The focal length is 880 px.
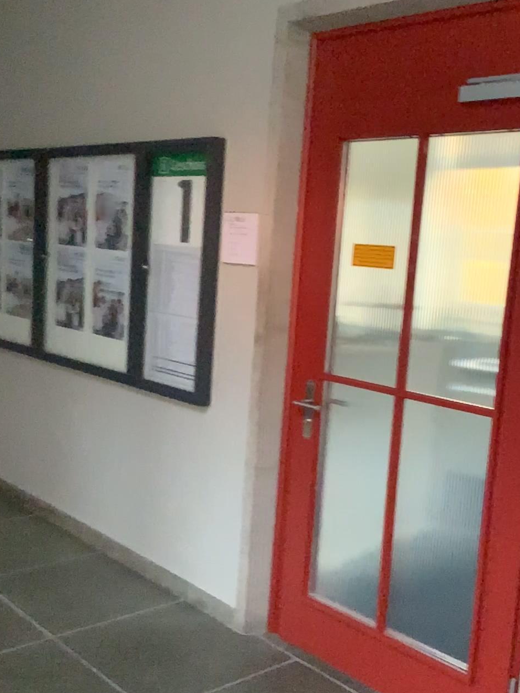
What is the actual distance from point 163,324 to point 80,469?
106 cm

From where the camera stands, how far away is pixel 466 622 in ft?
9.58

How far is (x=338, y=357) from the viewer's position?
164 inches

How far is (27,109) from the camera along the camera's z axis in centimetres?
484

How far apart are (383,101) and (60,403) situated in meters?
2.44

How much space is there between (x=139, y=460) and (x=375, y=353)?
122cm

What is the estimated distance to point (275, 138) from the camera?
3.36 meters

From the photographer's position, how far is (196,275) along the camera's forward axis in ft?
12.2

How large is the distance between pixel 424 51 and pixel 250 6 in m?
0.85

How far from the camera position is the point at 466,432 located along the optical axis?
10.5 feet

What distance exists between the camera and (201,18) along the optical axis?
12.2 ft

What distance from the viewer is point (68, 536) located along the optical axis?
178 inches

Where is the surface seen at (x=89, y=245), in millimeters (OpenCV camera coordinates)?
(-849, -500, 4382)

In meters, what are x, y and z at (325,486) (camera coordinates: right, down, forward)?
(0.26, 0.56, 3.56)

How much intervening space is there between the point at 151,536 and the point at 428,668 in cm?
158

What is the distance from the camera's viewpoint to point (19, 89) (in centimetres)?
491

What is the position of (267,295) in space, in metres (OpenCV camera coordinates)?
(0.03, -0.20, 3.43)
